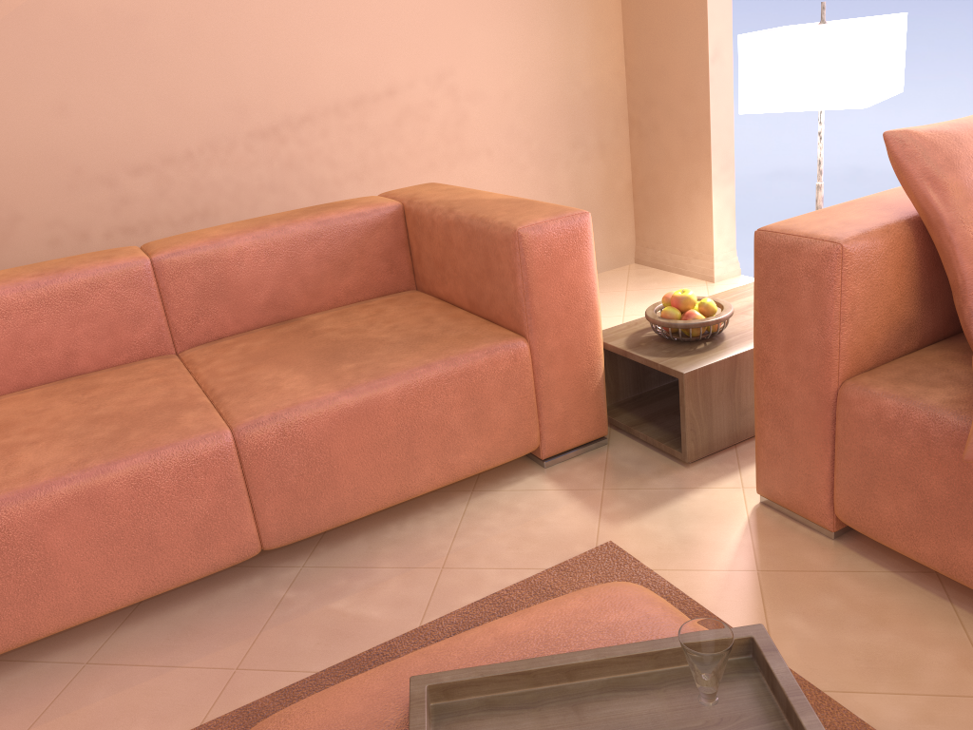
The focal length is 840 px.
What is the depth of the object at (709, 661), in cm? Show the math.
Edge pixels: (686, 621), (715, 703)
Physical span ≈ 9.8 cm
Apparent span = √((715 − 686)² + (703 − 621)²) = 87 px
Distance from the camera = focal length × physical span / apparent span = 840 × 9.8 / 87 = 94.6 cm
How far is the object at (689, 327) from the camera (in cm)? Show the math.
Edge pixels: (645, 318), (732, 314)
Physical span ≈ 23.9 cm
Apparent span = √((732 − 645)² + (318 − 314)²) = 87 px
Distance from the camera = focal length × physical span / apparent span = 840 × 23.9 / 87 = 230.8 cm
